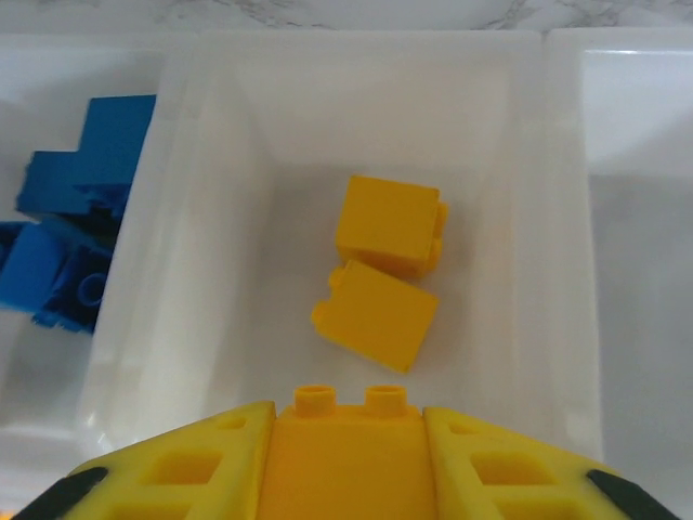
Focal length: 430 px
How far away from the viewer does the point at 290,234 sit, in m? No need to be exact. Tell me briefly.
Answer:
Roughly 0.21m from the viewpoint.
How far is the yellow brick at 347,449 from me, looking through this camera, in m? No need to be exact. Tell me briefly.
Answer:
Its depth is about 0.08m.
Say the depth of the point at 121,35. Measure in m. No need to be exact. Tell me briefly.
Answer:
0.16m, roughly.
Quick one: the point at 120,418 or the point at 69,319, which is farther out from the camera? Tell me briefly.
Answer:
Probably the point at 69,319.
